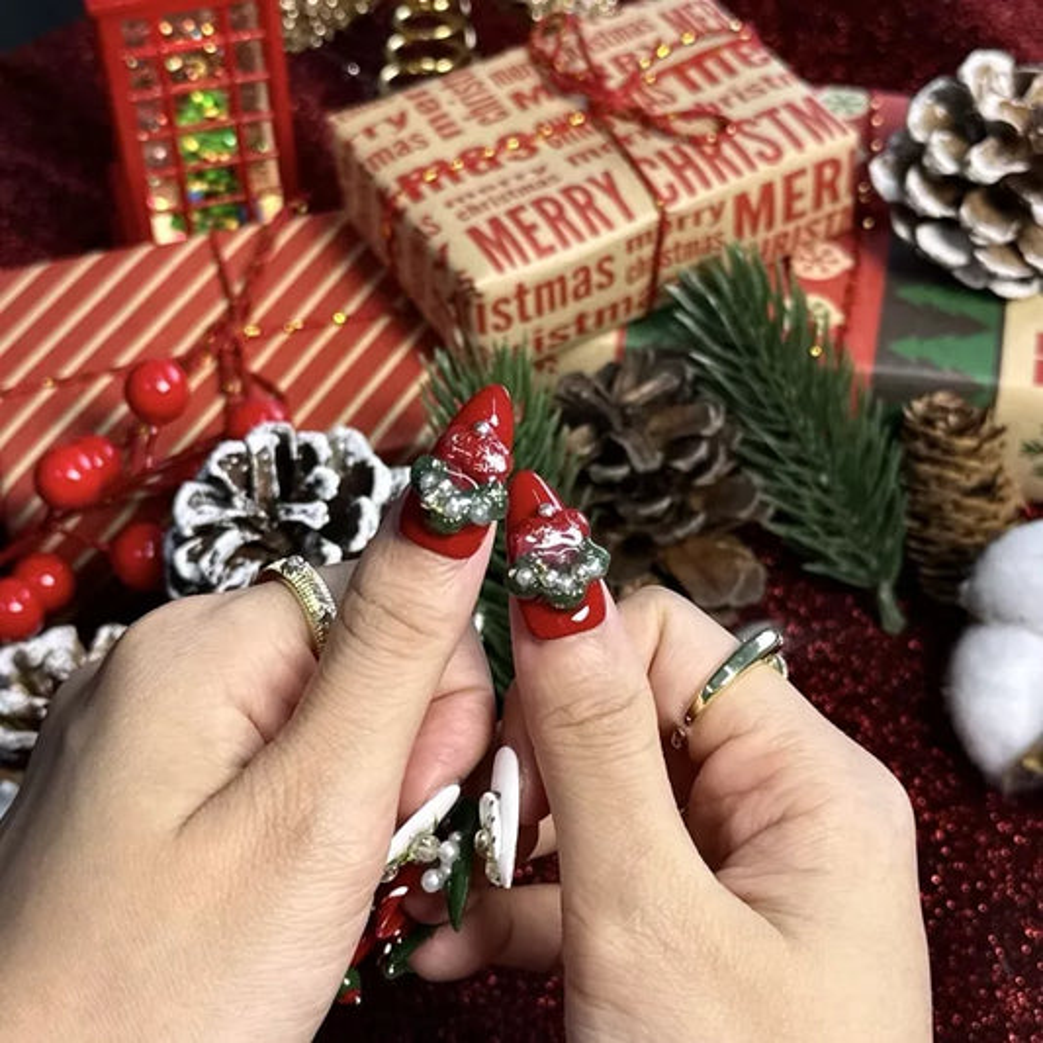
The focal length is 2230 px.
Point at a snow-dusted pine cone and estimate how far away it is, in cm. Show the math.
Pixel: (276, 505)
Edge pixels: (165, 550), (406, 468)
Size in the image = √((406 − 165)² + (550 − 468)²) = 255 px
Real size ≈ 5.3 cm
Distance from the camera = focal length × real size / size in the image = 2230 × 5.3 / 255 = 46.3 cm
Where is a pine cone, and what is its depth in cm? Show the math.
Pixel: (658, 472)
Edge pixels: (607, 364), (721, 607)
Size in the image = √((721 − 607)² + (607 − 364)²) = 268 px
Real size ≈ 5.7 cm
Distance from the camera = focal length × real size / size in the image = 2230 × 5.7 / 268 = 47.4 cm
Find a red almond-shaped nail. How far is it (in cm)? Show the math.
Pixel: (470, 462)
Edge pixels: (431, 548), (501, 386)
Size in the image = √((501 − 431)² + (548 − 386)²) = 176 px
Real size ≈ 2.8 cm
Distance from the camera = focal length × real size / size in the image = 2230 × 2.8 / 176 = 35.5 cm
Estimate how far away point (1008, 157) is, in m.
0.501
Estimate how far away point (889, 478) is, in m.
0.482
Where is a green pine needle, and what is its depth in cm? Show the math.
Pixel: (801, 423)
Edge pixels: (711, 263), (903, 623)
Size in the image = √((903 − 711)² + (623 − 263)²) = 408 px
Real size ≈ 8.9 cm
Distance from the camera = focal length × real size / size in the image = 2230 × 8.9 / 408 = 48.6 cm
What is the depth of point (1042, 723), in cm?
46.1
